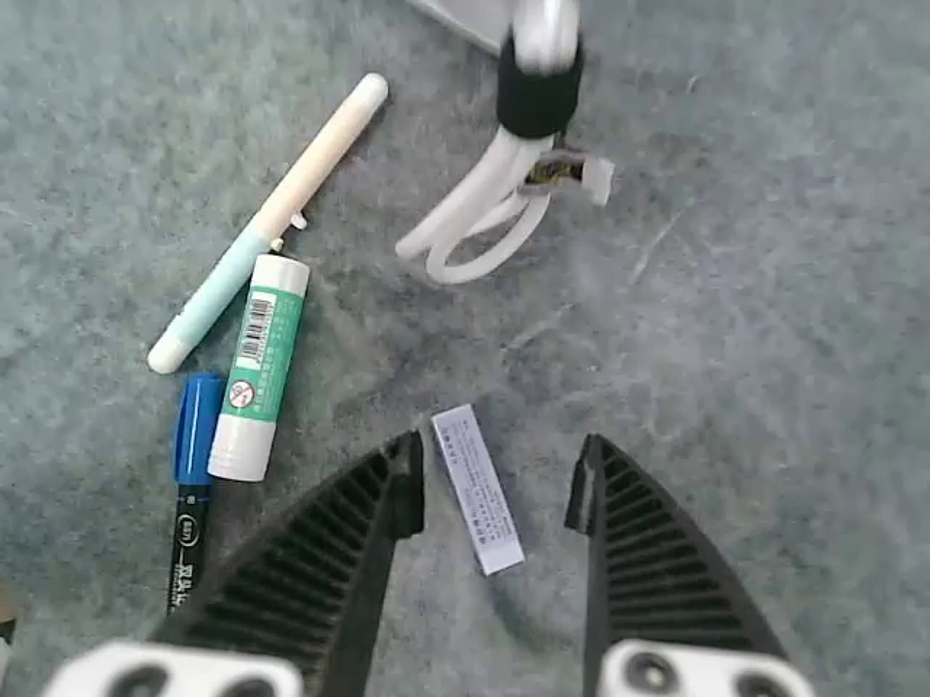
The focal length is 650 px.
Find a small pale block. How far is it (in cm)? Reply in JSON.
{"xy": [477, 488], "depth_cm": 25.1}
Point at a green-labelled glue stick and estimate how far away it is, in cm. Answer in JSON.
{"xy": [260, 366], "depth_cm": 24.3}
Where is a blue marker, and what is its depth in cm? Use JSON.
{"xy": [191, 494], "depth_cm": 24.0}
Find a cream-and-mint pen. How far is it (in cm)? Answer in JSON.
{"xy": [275, 217], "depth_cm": 26.4}
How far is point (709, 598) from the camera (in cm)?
8.8
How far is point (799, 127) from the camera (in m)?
0.300
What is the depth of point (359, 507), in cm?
11.2
